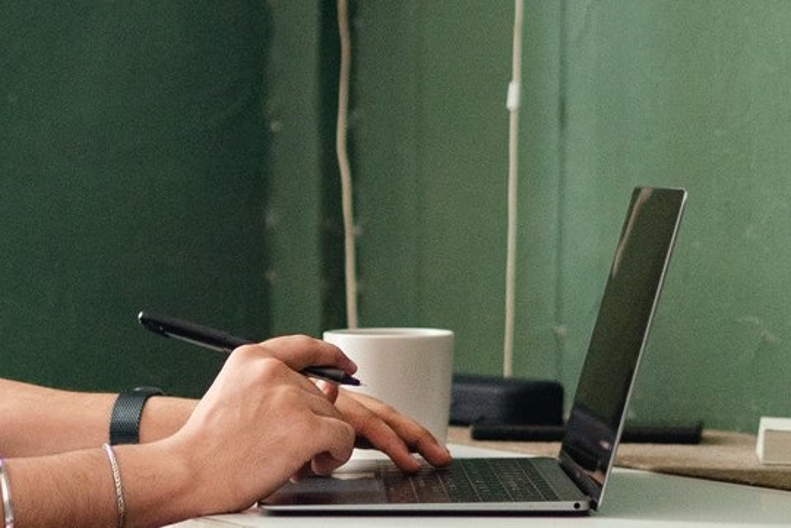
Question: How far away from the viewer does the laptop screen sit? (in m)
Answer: 1.32

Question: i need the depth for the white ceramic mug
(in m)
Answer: 1.43

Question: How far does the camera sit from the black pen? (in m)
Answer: 1.41

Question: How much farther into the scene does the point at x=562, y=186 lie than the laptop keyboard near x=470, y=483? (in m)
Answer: 0.42

